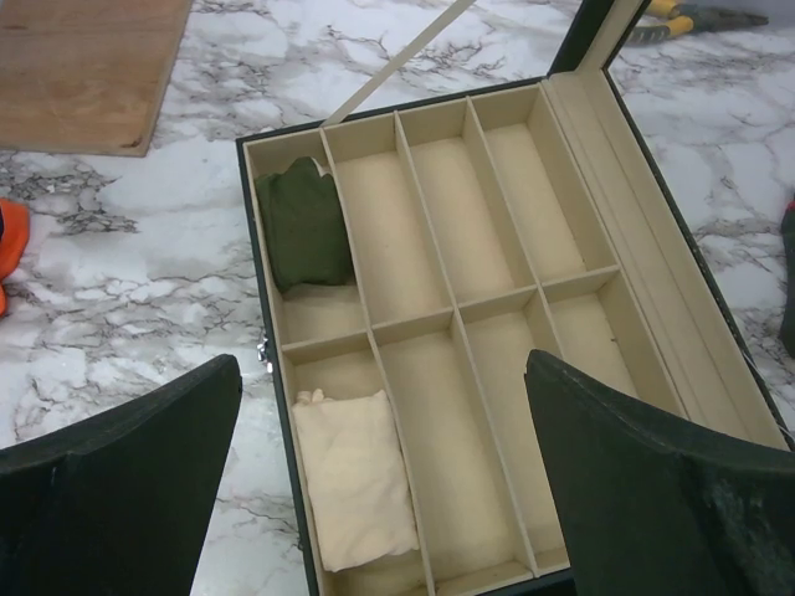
A gripper closing on the white cloth at pixel (354, 466) needs an opening of about 5.7 centimeters.
The object referred to as the white cloth at pixel (354, 466) is roughly 9.1 centimeters long.
